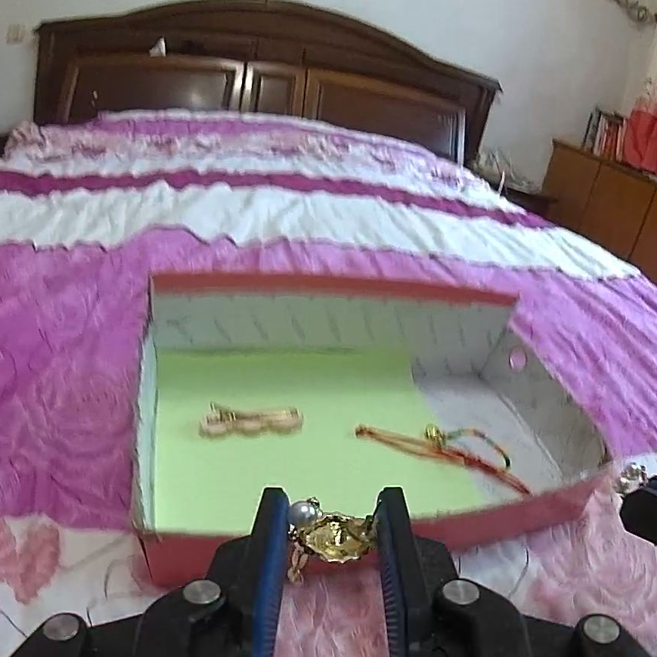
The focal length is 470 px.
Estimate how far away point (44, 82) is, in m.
1.328
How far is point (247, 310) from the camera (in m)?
0.297
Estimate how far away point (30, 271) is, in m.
0.417
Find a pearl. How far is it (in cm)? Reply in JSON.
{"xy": [305, 510], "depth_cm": 11.1}
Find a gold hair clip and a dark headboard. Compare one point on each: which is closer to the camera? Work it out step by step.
Gold hair clip: at (221, 422), depth ≈ 28.4 cm
Dark headboard: at (237, 53), depth ≈ 150.2 cm
Depths: 28.4 < 150.2
Closer to the camera: gold hair clip
